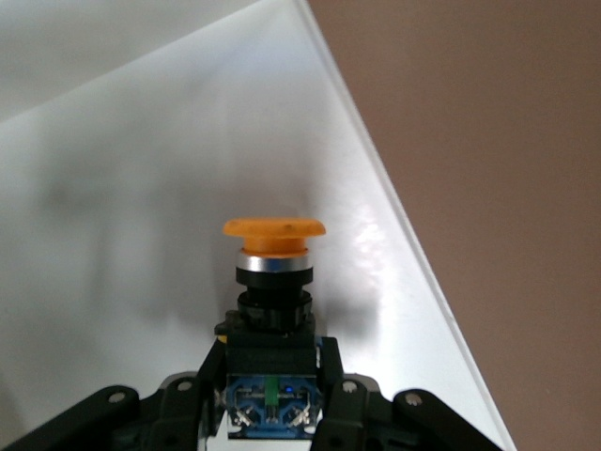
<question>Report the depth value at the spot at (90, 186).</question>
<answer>17.1 centimetres.</answer>
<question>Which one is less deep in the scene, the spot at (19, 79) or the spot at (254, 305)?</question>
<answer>The spot at (254, 305).</answer>
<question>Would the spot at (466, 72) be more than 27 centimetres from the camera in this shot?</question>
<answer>Yep.</answer>
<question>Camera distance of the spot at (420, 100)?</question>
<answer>36.9 centimetres.</answer>
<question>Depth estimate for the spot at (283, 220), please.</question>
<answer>14.1 centimetres.</answer>
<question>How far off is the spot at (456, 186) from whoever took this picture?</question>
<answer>36.8 centimetres.</answer>
